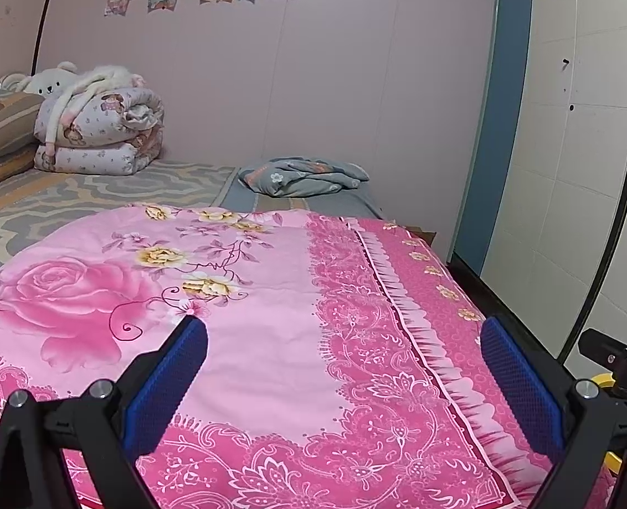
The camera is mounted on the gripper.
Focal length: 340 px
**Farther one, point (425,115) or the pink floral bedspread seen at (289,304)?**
Point (425,115)

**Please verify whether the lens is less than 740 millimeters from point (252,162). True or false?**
False

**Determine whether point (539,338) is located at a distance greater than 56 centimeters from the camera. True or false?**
True

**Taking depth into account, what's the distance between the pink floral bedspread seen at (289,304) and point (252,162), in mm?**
1445 millimeters

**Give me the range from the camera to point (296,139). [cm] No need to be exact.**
177 centimeters

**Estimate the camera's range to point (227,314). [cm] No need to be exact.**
48 centimeters

